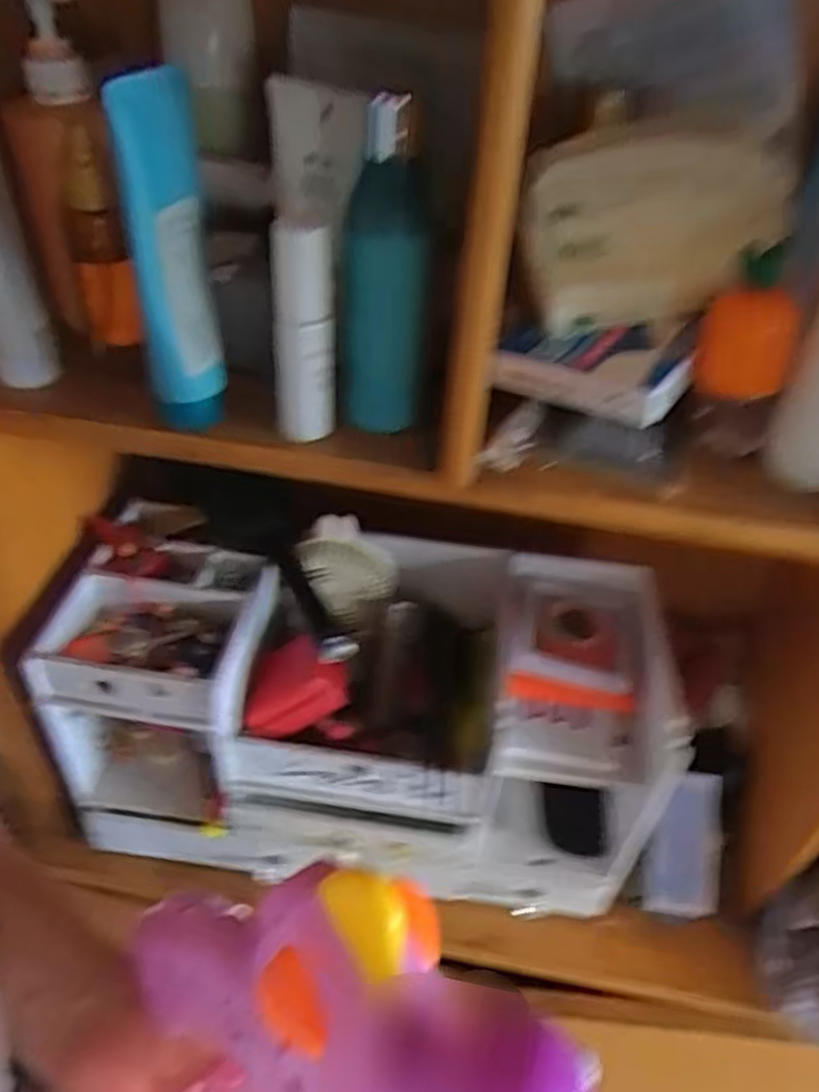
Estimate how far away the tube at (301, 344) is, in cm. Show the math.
Opposite edges: (299, 221), (307, 443)
Actual size ≈ 11.8 cm
Size in pixels = √((307 - 299)² + (443 - 221)²) = 222 px
Focal length ≈ 770 px
Distance from the camera = focal length × actual size / size in pixels = 770 × 11.8 / 222 = 40.9 cm
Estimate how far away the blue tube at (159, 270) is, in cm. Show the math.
Opposite edges: (141, 70), (203, 430)
Actual size ≈ 18.6 cm
Size in pixels = √((203 - 141)² + (430 - 70)²) = 365 px
Distance from the camera = focal length × actual size / size in pixels = 770 × 18.6 / 365 = 39.2 cm
